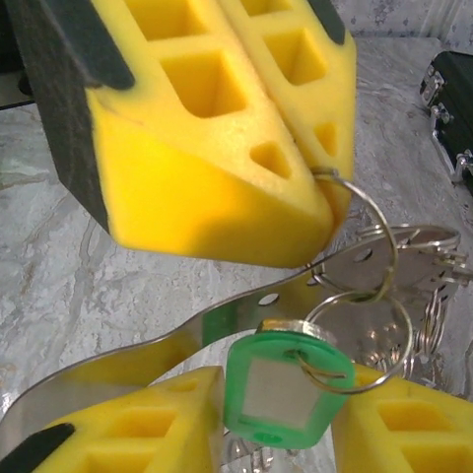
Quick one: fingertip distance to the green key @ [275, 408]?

About 1.3 centimetres.

